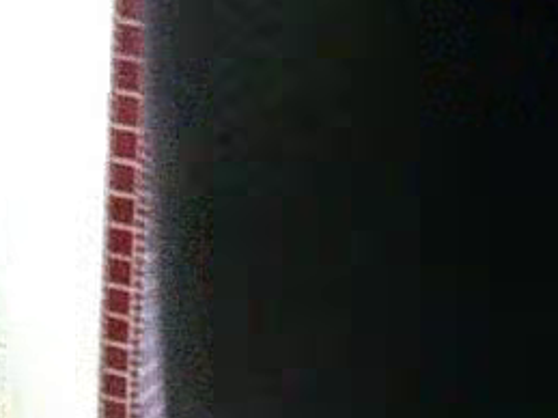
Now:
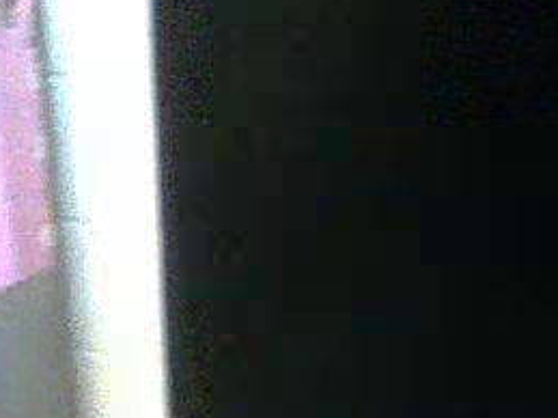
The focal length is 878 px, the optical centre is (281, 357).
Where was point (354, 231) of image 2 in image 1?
moved
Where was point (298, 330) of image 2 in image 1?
moved
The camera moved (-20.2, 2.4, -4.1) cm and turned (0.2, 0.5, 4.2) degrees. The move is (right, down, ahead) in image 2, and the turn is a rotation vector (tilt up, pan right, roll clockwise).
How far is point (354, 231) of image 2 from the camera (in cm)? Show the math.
Match in image 1: it moved, so can't triangulate
Depth by eye ≈ 6.3 cm
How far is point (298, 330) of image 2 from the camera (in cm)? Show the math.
Match in image 1: it moved, so can't triangulate
Depth by eye ≈ 6.5 cm
